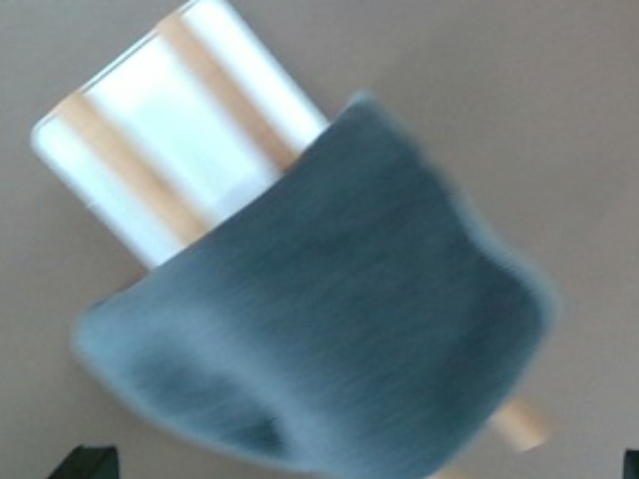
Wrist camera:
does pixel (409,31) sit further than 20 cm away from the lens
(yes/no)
yes
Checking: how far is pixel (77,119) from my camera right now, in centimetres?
40.5 cm
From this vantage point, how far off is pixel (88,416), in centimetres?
44.1 cm
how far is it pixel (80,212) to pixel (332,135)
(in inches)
5.4 in
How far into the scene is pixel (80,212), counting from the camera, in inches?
16.4 in
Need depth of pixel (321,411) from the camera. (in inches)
13.4 in
